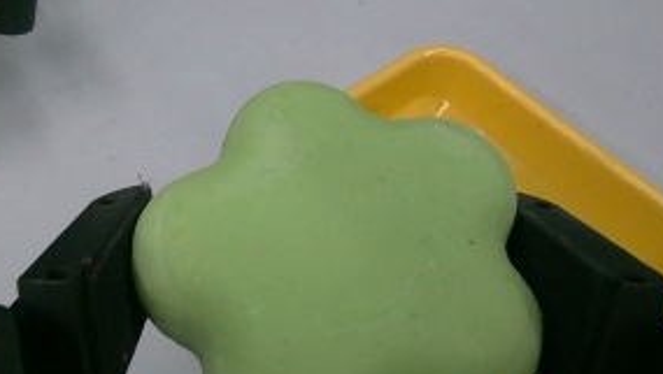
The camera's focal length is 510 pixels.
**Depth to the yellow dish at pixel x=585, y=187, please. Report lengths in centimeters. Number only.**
19.0

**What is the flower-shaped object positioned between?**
It is between the two black jaws of the gripper.

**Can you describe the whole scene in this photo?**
A gripper with two black jaws holds a smooth, light green flower-shaped object close to the camera. Behind it, a yellow tray-like container sits on a plain pale grey surface.

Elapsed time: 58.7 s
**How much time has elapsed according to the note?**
58.7 s

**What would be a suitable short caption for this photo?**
Gripper holding a green flower-shaped object

